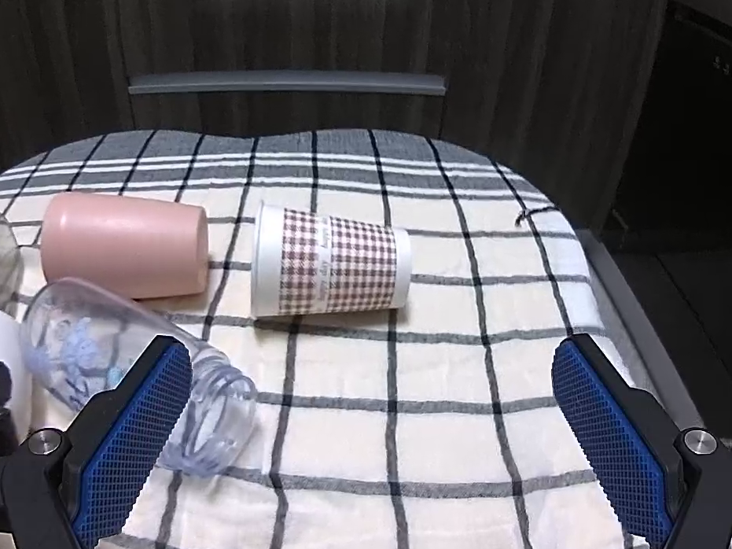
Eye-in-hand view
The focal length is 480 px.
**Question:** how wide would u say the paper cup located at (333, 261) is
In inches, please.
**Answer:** 2.4 in

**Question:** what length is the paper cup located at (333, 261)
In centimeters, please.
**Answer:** 9.5 cm

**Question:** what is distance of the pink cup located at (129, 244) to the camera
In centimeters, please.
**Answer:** 27.4 cm

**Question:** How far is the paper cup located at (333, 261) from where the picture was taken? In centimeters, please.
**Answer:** 27.8 cm

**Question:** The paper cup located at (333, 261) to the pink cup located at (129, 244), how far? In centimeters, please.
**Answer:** 12.9 cm

